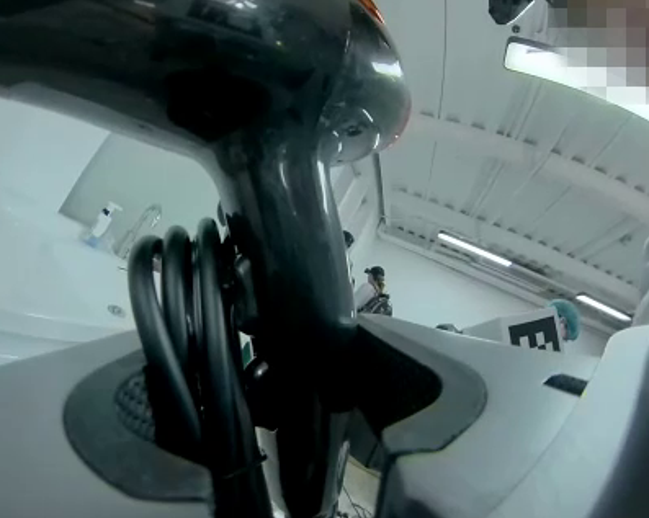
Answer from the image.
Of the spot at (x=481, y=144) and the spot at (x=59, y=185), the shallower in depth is the spot at (x=59, y=185).
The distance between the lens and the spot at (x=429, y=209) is 12 feet.
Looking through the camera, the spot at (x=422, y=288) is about 16 feet away.
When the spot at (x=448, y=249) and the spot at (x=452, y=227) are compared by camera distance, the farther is the spot at (x=448, y=249).
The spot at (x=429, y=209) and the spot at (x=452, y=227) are 2 feet apart.
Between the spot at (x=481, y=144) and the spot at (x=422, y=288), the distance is 10 feet.
